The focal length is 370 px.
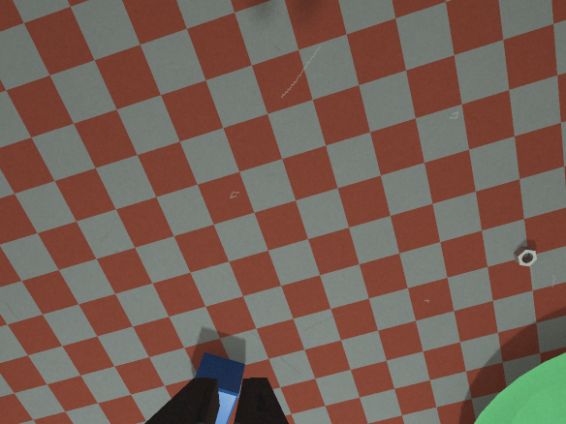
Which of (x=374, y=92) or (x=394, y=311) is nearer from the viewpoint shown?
(x=374, y=92)

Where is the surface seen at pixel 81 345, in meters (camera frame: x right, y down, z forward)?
(-0.123, 0.082, 0.236)

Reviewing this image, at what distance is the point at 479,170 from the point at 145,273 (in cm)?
19.3

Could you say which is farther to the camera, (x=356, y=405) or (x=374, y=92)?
(x=356, y=405)

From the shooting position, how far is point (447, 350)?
0.742ft

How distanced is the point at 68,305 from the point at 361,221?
7.03 inches

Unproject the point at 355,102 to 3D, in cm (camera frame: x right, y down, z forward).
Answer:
(3.6, -5.5, 18.3)

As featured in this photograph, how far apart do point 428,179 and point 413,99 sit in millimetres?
42

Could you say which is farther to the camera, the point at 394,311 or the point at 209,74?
the point at 394,311

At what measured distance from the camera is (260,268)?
21.4 cm

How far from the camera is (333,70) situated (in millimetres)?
179

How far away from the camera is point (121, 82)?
187mm

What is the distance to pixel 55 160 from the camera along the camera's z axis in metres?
0.200

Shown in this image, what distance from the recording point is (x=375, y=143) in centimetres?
18.9

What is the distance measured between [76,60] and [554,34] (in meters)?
0.227

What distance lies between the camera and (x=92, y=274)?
220mm

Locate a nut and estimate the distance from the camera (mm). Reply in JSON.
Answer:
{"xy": [528, 258], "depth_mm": 202}

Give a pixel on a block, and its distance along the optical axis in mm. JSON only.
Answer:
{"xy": [227, 382], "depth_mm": 216}

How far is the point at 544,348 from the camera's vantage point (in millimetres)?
223
